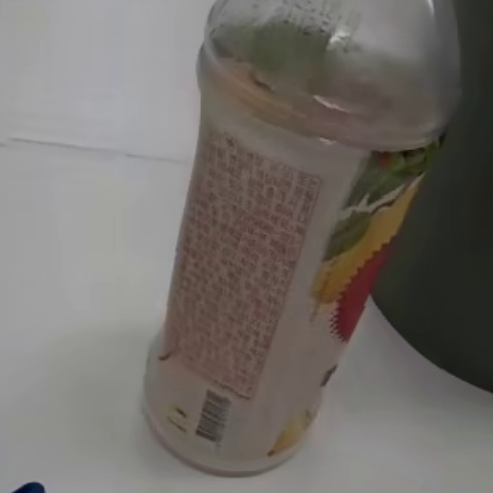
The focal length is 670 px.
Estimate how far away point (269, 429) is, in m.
0.228
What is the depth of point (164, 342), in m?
0.220
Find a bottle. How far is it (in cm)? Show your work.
Position in the image: (298, 206)
Edges: (201, 96), (441, 136)
Span in the image = √((441 − 201)² + (136 − 96)²) = 243 px
Real span ≈ 5.9 cm
Distance = focal length × real span ÷ span in the image = 670 × 5.9 ÷ 243 = 16.3 cm
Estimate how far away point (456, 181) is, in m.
0.268
